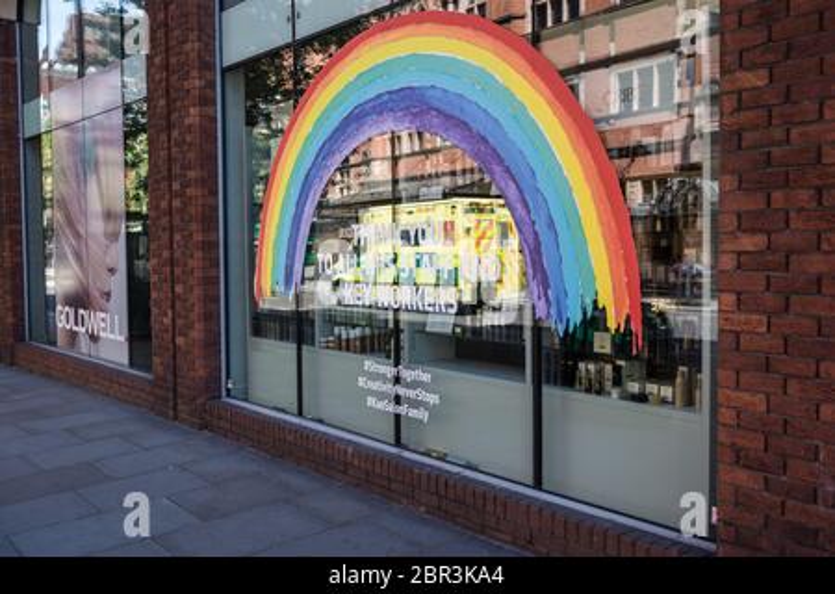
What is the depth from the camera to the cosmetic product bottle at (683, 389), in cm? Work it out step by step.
Edges: (683, 365), (683, 407)
True span across the view ≈ 20.0 cm
Span in the image = 407 - 365 = 42 px
Focal length ≈ 850 px
Distance from the camera = focal length × true span / span in the image = 850 × 20.0 / 42 = 404.8 cm
